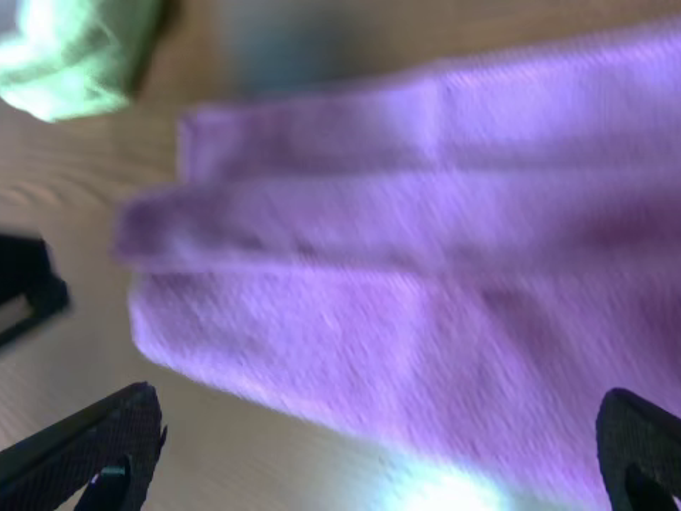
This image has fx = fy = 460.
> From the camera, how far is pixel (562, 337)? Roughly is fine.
0.14 m.
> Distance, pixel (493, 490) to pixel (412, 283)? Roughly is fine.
0.07 m.
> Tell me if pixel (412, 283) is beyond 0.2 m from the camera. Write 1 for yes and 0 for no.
0
